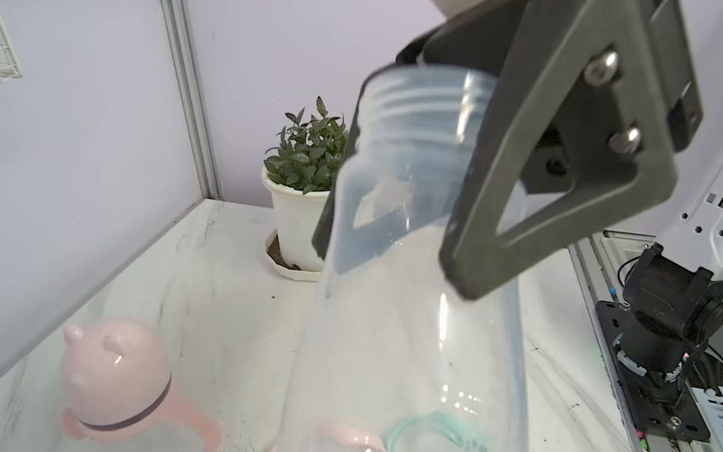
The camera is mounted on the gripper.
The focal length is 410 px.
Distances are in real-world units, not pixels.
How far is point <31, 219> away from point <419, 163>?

24.1 inches

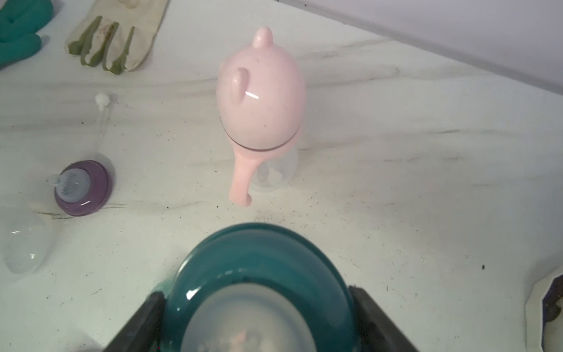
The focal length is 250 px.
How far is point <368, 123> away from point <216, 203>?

9.0 inches

